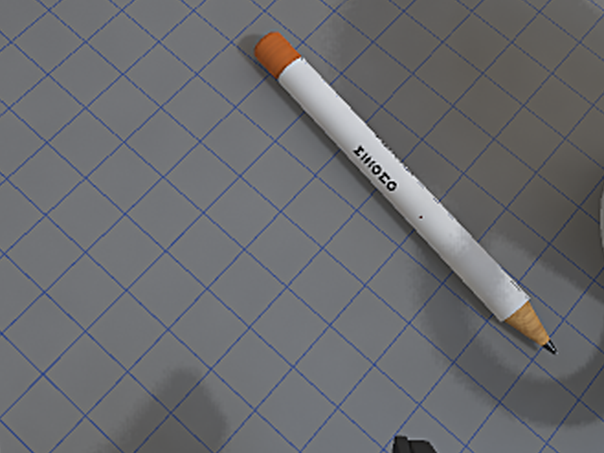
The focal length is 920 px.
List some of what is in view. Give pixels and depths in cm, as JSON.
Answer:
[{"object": "pen", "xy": [401, 187], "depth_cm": 22.8}]

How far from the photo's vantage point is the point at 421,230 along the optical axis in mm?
228

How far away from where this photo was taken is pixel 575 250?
24.0 cm

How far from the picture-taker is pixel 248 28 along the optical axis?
244 millimetres

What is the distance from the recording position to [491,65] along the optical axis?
9.99 inches

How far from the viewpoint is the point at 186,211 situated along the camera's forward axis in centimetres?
22.4

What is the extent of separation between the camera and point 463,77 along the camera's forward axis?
0.823ft

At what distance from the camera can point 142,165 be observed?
0.742ft

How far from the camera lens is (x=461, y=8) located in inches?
10.17
